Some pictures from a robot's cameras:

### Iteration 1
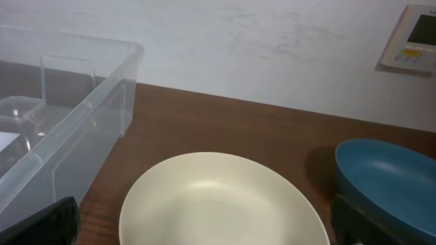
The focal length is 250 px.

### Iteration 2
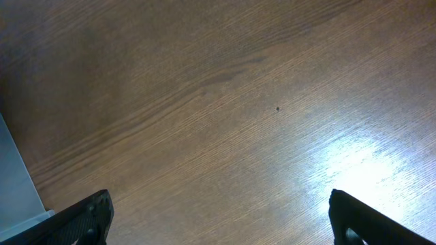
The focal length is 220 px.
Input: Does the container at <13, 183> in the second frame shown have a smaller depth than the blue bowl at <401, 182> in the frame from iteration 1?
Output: yep
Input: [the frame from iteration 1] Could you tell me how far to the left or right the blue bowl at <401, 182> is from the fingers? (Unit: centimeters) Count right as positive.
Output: 32.3
